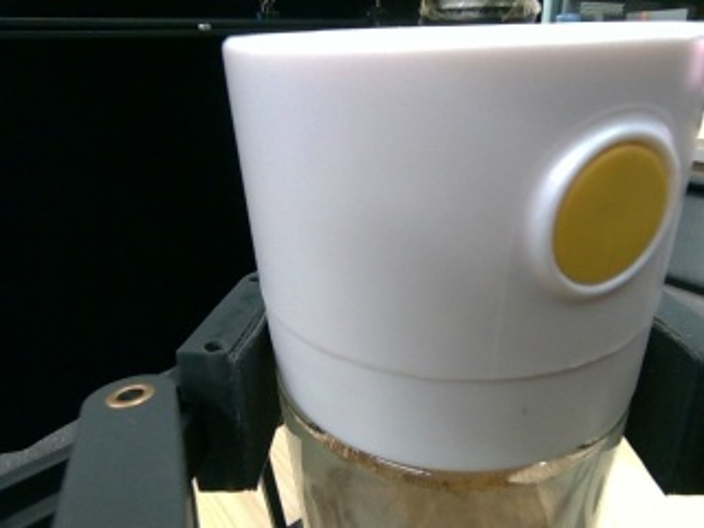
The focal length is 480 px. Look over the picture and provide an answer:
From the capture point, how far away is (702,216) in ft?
4.31

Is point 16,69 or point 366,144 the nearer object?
point 366,144

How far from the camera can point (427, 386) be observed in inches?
2.36

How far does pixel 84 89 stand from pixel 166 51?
0.645 ft

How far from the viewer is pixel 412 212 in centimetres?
5.1

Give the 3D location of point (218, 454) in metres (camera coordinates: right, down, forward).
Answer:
(-0.021, 0.031, 0.079)

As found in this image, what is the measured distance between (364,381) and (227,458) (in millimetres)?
31

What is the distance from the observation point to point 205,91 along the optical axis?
1.19 m

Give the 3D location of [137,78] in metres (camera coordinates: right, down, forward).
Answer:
(-0.480, -0.421, 1.123)

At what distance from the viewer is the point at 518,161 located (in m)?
0.05

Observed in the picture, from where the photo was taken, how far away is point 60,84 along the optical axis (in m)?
1.06

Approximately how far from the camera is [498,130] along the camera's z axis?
4.6cm

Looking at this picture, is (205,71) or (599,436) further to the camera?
(205,71)

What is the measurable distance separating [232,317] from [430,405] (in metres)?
0.04

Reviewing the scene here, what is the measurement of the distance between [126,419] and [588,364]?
62 millimetres

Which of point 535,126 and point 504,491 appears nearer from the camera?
point 535,126

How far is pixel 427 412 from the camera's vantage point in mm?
62

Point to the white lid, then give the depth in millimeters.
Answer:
[456, 232], 51 millimeters
